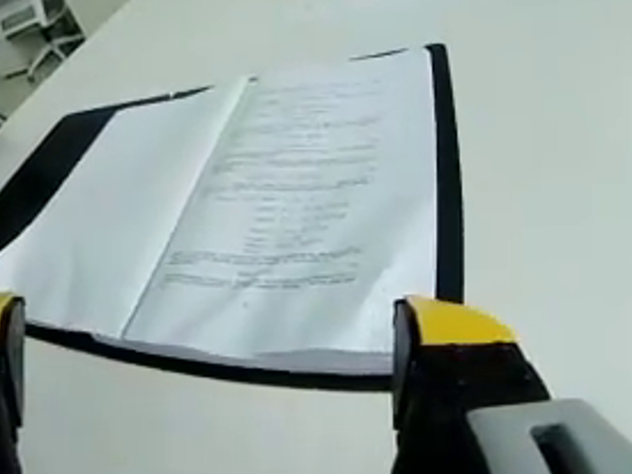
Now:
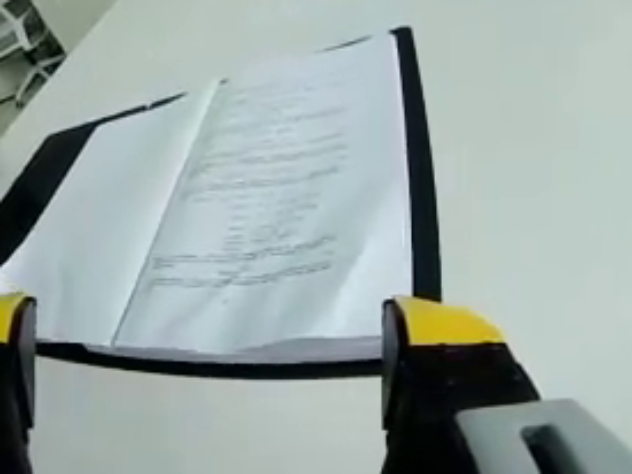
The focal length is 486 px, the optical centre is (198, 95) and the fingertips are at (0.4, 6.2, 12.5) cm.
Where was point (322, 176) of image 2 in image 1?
[351, 185]
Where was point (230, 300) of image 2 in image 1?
[250, 303]
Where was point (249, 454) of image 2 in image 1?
[259, 461]
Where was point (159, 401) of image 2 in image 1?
[169, 399]
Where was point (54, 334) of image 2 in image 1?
[60, 321]
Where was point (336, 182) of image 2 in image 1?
[365, 194]
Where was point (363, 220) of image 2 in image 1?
[391, 234]
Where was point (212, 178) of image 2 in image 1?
[237, 177]
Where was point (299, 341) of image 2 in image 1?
[320, 352]
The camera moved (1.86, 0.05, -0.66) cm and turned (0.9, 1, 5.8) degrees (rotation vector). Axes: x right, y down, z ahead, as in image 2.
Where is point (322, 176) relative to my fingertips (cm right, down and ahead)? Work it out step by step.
Same point in image 1: (351, 185)
Lens distortion: too large to triangulate
Depth by eye ≈ 31.8 cm
Right of the camera ≈ 8.4 cm
Down from the camera ≈ 5.4 cm
Offset = (right, down, depth) − fingertips = (8.4, 5.4, 31.8) − (0.4, 6.2, 12.5) = (8.0, -0.8, 19.3) cm
Between the fingers? no
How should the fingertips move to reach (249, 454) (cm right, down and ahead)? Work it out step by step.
Same point in image 1: (259, 461)
Lens distortion: too large to triangulate
Depth by eye ≈ 19.0 cm
Right of the camera ≈ 2.5 cm
Down from the camera ≈ 17.6 cm
Offset = (right, down, depth) − fingertips = (2.5, 17.6, 19.0) − (0.4, 6.2, 12.5) = (2.1, 11.4, 6.5) cm
Between the fingers? no
